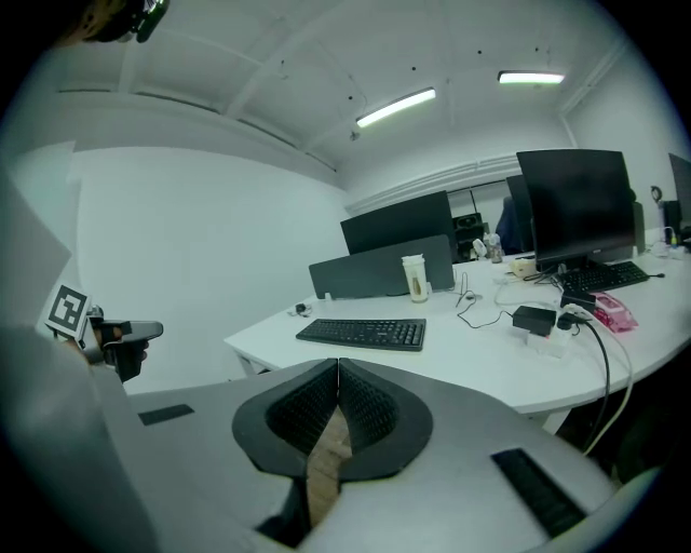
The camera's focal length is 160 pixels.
Of the point at [393, 359] and the point at [272, 138], the one farther from the camera is the point at [272, 138].
The estimated depth of the point at [407, 264] from the camera is 63.3cm.
Seen from the camera, the point at [245, 246] lies at a depth of 156.6cm.
Between the point at [348, 340] and the point at [482, 348], the object deeper in the scene is the point at [348, 340].
The estimated distance from the point at [348, 340] to the point at [351, 208] is 364.8cm.
The z-distance from the camera to the point at [351, 208] is 366.5cm.
The point at [272, 138] lies at a distance from the point at [407, 264] of about 301.1cm.
